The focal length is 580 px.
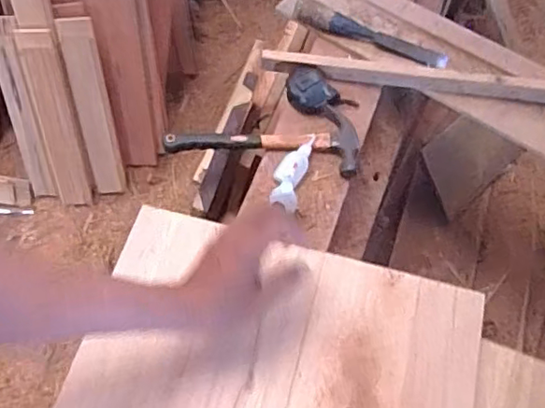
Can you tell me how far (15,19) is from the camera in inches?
50.35

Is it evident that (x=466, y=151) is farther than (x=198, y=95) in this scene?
No

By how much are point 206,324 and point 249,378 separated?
10.4 centimetres

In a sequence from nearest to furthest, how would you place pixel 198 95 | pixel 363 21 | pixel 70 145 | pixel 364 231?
pixel 364 231
pixel 363 21
pixel 70 145
pixel 198 95

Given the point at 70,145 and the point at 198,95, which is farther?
the point at 198,95

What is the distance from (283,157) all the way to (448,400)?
0.378m

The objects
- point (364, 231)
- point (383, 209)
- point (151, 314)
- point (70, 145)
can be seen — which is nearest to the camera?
point (151, 314)

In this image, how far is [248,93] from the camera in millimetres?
971

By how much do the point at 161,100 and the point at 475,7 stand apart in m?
0.957

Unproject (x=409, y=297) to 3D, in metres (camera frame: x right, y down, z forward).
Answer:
(0.150, 0.102, 0.641)

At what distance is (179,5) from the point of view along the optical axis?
178.5 centimetres

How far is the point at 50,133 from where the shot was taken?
146.5 cm

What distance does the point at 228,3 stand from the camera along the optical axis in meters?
2.065

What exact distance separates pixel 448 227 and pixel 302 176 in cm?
63.1

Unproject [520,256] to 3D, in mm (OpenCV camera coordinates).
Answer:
(562, 118, 1325)

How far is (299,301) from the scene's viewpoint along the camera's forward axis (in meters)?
0.632

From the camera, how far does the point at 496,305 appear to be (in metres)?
1.261

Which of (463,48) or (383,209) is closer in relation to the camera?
(463,48)

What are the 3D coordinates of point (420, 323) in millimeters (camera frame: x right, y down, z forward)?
(159, 128, 629)

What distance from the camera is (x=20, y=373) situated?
140.4 cm

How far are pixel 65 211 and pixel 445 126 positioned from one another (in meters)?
1.009

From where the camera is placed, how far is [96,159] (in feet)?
4.961

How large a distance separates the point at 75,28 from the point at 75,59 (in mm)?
71
